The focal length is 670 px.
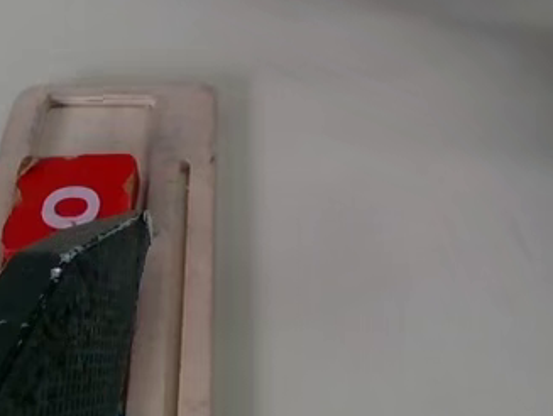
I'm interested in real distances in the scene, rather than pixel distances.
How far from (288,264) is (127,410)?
54mm

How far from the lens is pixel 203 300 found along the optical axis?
0.528 feet

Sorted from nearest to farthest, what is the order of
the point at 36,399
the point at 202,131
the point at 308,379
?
the point at 36,399, the point at 308,379, the point at 202,131

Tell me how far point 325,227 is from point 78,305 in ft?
0.37

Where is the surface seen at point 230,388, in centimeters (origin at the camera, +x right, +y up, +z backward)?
(-1.0, -4.1, -15.3)

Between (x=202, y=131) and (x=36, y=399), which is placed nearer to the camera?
(x=36, y=399)

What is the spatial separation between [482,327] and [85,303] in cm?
11.8

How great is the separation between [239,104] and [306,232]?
5.0 cm

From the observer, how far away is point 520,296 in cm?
17.4

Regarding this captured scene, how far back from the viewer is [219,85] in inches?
8.28

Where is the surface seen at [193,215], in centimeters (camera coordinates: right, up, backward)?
(-2.1, -0.2, -17.6)

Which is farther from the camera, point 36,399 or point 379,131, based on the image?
point 379,131

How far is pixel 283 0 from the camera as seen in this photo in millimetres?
239

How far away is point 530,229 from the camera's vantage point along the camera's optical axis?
18.8cm

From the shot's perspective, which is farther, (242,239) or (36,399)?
(242,239)

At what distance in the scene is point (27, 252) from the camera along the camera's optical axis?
0.250 feet

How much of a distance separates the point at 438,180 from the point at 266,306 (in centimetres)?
6.7

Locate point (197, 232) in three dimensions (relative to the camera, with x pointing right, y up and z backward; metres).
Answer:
(-0.020, -0.006, -0.173)

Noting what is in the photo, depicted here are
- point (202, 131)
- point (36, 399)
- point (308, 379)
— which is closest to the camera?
point (36, 399)

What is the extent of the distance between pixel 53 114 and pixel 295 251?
81 mm

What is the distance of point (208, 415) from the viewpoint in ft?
0.47

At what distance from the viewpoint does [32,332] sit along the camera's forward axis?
6.6 cm

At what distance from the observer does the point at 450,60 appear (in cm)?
22.8
